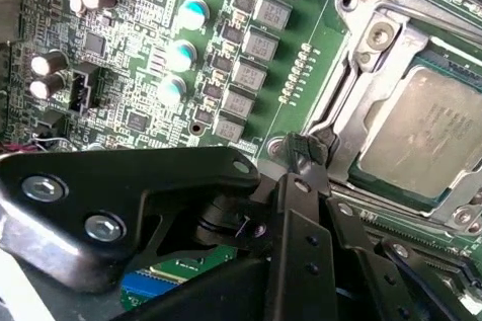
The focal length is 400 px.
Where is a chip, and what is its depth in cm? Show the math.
Pixel: (271, 13)
Opposite edges: (256, 5), (287, 20)
Apparent span = √((287 − 256)² + (20 − 5)²) = 34 px
Physical span ≈ 1.1 cm
Depth = focal length × physical span / apparent span = 400 × 1.1 / 34 = 12.9 cm
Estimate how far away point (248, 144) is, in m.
0.159
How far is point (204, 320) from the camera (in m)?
0.071
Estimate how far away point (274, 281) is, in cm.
8.2
